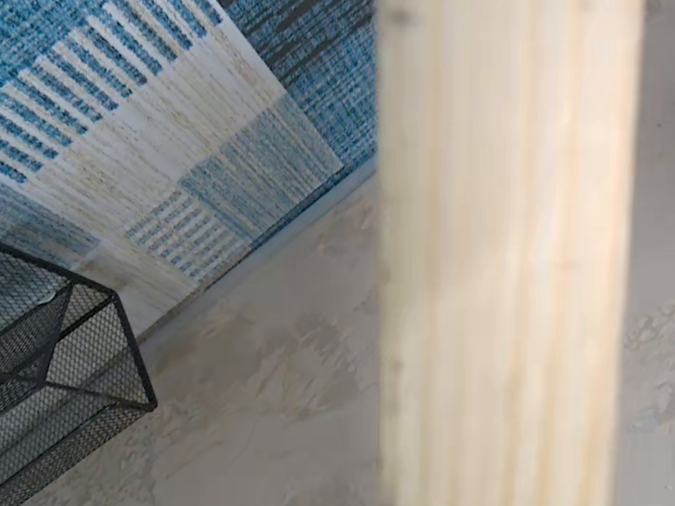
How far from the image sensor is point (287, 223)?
0.668 metres

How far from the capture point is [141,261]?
630 mm

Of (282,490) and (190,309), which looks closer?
(282,490)

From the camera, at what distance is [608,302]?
4.6cm

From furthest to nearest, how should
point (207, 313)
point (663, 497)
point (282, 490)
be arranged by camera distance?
point (207, 313), point (282, 490), point (663, 497)

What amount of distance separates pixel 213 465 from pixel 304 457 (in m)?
0.094

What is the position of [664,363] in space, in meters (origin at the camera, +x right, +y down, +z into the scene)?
(0.257, 0.082, 0.406)

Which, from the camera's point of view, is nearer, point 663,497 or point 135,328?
point 663,497

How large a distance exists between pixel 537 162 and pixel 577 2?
0.040 feet

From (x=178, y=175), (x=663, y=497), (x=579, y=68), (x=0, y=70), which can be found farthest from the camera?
(x=178, y=175)

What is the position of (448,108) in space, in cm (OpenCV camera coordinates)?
(0.9, -1.1, 4.7)

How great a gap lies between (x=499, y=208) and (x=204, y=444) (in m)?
0.576

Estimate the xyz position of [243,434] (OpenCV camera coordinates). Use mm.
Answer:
(-83, 161, 563)

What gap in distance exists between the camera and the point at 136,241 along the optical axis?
61.2cm

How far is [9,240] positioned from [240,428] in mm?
243

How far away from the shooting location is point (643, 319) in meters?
0.427

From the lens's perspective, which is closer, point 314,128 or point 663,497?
point 663,497

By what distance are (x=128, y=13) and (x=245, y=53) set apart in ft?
0.298

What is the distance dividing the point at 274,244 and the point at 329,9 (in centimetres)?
23.3

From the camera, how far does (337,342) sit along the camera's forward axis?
21.87 inches

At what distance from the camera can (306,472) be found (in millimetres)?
517

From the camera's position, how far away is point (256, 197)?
2.081 ft

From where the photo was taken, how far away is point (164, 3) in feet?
1.581
